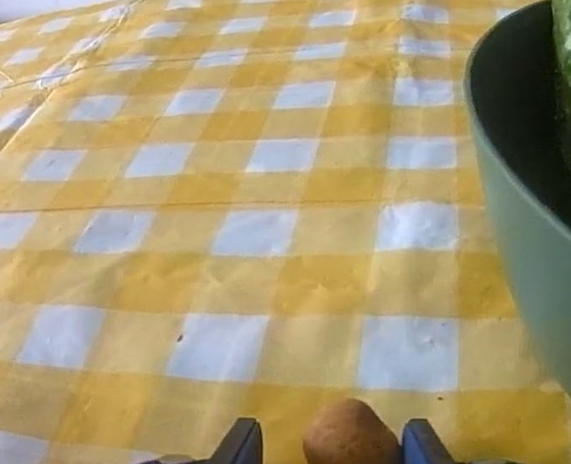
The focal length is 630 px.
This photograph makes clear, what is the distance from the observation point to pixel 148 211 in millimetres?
271

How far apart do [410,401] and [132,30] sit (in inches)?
14.85

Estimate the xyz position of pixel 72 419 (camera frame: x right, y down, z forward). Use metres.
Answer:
(-0.069, 0.059, 0.191)

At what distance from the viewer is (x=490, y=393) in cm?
17.4

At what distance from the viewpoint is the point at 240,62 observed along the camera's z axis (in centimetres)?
37.6

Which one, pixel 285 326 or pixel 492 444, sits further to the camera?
pixel 285 326

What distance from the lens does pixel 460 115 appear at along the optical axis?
0.964 ft

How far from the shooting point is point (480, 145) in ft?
0.44

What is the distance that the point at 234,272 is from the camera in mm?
231

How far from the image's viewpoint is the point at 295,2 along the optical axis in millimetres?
444

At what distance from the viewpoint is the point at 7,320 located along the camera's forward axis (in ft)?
0.76

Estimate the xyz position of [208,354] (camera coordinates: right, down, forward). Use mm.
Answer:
(-25, 39, 204)

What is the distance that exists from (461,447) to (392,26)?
295 millimetres

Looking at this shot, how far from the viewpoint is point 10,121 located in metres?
0.38

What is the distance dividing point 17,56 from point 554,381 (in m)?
0.46

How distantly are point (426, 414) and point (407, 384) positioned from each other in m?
0.01

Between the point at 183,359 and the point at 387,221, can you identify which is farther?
the point at 387,221

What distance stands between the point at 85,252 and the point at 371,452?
0.16m

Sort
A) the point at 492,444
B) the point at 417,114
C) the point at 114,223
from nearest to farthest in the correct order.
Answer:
the point at 492,444 < the point at 114,223 < the point at 417,114

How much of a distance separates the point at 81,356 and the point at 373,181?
134mm

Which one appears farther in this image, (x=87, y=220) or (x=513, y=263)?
(x=87, y=220)

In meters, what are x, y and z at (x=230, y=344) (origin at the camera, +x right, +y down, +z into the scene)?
(-0.018, 0.036, 0.205)

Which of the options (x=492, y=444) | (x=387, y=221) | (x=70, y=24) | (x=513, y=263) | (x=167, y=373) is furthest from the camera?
(x=70, y=24)
